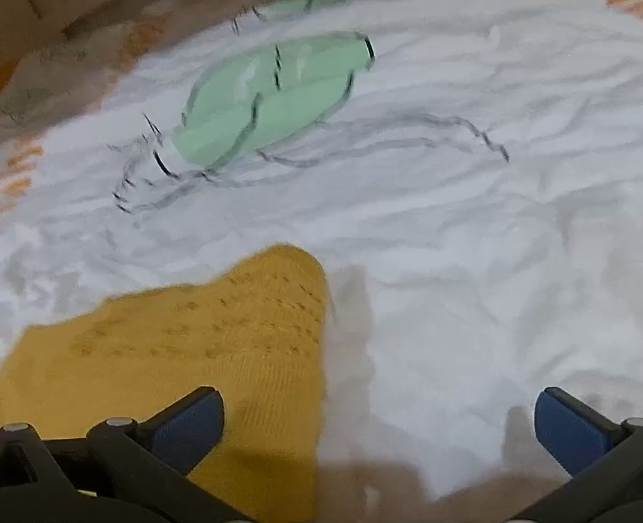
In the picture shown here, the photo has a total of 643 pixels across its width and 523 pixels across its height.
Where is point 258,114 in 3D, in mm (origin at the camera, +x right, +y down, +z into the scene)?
(-60, -133, 422)

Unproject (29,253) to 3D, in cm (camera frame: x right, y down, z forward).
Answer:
(-29.1, -1.1, 41.4)

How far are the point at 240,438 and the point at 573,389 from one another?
0.114 m

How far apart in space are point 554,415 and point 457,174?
18.1 centimetres

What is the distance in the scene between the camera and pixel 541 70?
12.42 inches

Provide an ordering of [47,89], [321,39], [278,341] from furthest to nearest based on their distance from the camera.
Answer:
[47,89]
[321,39]
[278,341]

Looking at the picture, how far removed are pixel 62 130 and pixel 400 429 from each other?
0.652 metres

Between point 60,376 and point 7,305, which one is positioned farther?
point 7,305

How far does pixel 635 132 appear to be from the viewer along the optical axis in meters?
0.231

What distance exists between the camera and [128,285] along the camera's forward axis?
1.023ft

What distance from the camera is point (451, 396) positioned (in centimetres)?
16.0

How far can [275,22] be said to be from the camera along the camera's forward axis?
2.254 feet

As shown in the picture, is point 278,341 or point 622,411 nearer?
point 622,411

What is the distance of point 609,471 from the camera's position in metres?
0.063

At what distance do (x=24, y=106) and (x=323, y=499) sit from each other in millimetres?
978

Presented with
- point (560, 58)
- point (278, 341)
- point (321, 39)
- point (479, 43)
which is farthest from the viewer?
point (321, 39)

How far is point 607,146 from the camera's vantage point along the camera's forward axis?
0.231 m

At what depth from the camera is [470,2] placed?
1.517ft

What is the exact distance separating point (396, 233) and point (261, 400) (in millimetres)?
116

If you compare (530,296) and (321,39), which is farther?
(321,39)

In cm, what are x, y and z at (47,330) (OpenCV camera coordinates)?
(-16.6, 3.9, 25.4)

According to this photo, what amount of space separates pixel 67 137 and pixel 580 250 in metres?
0.645

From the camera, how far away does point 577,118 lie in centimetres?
26.0
